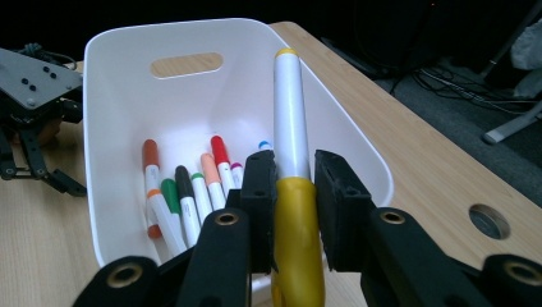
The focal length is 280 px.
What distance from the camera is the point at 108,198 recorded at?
17.5cm

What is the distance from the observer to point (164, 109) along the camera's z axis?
0.34m

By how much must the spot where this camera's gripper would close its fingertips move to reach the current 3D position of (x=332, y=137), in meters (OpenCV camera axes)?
(0.045, -0.020, 0.129)

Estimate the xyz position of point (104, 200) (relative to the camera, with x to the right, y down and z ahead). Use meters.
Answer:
(-0.100, 0.028, 0.166)

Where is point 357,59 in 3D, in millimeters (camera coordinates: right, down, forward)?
(537, -582, 1718)

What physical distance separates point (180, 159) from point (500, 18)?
6.971 ft

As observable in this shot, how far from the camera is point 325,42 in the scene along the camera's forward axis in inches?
68.09

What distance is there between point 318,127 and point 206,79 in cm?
16.4

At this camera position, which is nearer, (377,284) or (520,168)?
(377,284)

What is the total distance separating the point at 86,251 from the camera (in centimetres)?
27.4

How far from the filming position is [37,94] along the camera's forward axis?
239 millimetres

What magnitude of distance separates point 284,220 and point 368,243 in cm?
2.7

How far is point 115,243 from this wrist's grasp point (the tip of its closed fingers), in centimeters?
11.8

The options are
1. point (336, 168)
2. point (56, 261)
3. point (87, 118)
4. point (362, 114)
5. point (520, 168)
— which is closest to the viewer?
point (336, 168)

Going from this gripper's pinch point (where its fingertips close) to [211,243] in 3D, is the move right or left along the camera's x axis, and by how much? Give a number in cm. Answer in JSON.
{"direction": "left", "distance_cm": 2.2}

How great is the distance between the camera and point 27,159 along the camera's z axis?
275 millimetres

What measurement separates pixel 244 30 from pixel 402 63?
152.0 centimetres

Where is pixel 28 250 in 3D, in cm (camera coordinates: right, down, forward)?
(-23.4, 9.4, 26.8)

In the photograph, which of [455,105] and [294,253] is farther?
[455,105]

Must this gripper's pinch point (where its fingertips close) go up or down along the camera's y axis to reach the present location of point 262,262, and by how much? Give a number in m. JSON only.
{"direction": "down", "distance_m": 0.024}

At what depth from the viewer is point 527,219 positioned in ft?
1.17

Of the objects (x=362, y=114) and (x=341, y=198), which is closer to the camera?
(x=341, y=198)

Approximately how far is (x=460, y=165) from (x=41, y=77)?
1.689ft

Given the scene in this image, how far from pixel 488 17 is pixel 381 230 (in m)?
2.23

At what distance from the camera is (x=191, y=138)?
37.5 cm

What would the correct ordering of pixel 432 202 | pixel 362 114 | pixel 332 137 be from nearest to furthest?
pixel 332 137 → pixel 432 202 → pixel 362 114

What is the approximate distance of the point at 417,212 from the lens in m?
0.34
